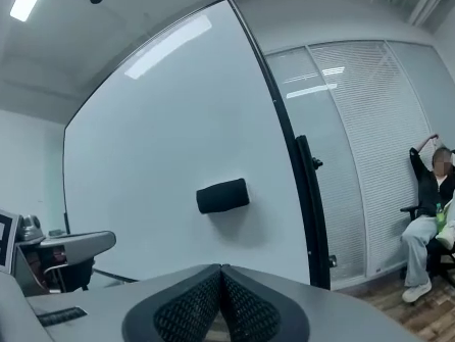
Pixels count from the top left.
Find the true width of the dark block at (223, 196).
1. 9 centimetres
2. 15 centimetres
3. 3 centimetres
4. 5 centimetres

4

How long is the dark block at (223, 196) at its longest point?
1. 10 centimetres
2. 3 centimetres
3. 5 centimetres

1

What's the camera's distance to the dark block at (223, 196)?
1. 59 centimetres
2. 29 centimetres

2

